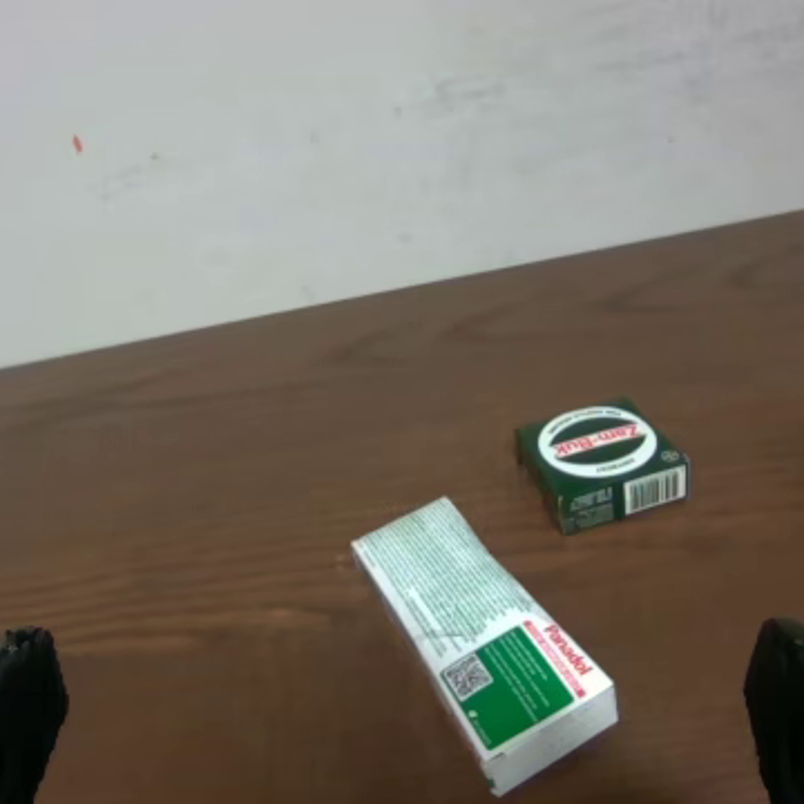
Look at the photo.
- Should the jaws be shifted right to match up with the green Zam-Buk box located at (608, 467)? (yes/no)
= yes
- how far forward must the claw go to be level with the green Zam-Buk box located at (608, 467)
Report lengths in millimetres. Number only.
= 217
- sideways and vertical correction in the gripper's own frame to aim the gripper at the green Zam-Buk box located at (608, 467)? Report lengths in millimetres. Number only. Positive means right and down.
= 103, 102
